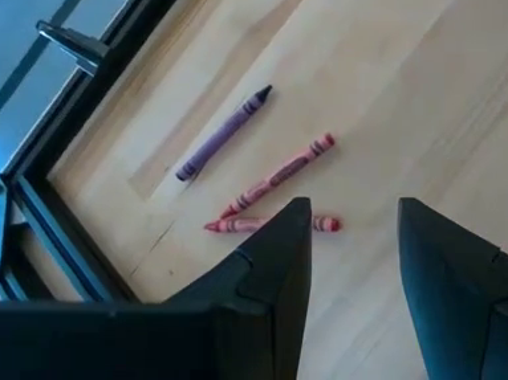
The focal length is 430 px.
How far does the arm still need to advance before the fingertips are even with the red crayon at (318, 147)? Answer in centimeters.
Answer:
Around 16.1 cm forward.
Measure the gap from the fingertips to the purple crayon at (254, 103). Answer in centimeters.
Answer:
About 19.9 cm from the purple crayon at (254, 103).
I need to center on the red crayon at (318, 147). Shift left or right?
Answer:
Left!
